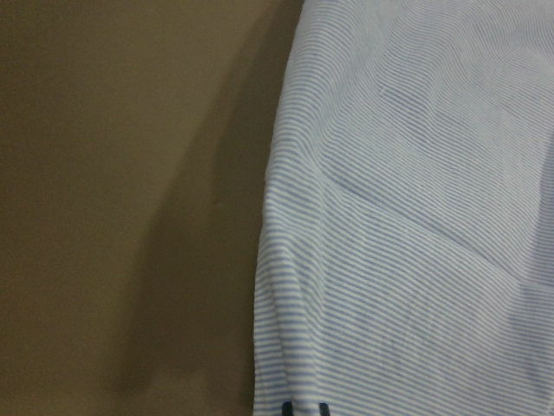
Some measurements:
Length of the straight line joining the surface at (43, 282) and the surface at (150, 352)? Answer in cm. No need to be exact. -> 5 centimeters.
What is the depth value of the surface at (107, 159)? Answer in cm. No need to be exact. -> 17 centimeters.
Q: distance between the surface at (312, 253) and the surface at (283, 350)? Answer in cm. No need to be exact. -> 5 centimeters.
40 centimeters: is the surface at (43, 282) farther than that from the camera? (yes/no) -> No.
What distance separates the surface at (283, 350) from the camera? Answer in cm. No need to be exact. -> 15 centimeters.
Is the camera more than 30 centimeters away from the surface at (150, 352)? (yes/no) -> No.
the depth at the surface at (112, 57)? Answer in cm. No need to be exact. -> 17 centimeters.
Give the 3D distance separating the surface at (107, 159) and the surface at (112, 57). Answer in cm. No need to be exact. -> 5 centimeters.
